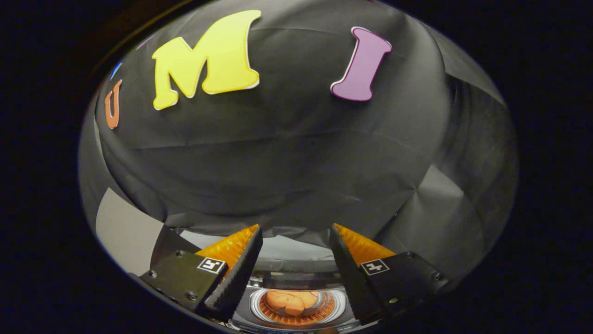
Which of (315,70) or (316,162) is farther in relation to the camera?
(316,162)

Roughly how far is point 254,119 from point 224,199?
15.01 inches

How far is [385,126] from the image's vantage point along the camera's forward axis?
341 mm

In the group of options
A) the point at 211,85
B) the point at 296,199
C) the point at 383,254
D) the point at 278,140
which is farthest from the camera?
the point at 296,199

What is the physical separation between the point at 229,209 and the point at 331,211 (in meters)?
0.409

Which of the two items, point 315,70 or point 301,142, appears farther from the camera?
point 301,142

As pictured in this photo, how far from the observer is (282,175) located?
0.457 m

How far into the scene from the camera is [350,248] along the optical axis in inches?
3.80

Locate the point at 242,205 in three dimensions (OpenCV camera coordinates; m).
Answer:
(-0.226, 0.162, 0.533)

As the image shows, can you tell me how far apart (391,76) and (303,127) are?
0.277 meters

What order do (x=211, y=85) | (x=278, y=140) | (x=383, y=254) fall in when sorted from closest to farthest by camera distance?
(x=383, y=254) < (x=211, y=85) < (x=278, y=140)

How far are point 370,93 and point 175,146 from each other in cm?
58.6

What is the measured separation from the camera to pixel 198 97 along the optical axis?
9.90 inches

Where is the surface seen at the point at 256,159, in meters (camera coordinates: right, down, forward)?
(-0.125, -0.030, 0.410)

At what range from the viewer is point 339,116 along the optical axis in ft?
1.105

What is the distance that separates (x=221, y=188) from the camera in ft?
1.586

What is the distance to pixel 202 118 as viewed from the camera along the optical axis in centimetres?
29.9

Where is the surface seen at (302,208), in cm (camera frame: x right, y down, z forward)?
(0.6, 17.1, 55.1)

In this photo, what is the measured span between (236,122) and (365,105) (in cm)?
31.9

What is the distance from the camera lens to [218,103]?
275mm

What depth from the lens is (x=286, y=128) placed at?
0.348 m

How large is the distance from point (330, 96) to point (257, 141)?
221mm

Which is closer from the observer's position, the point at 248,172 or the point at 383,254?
the point at 383,254
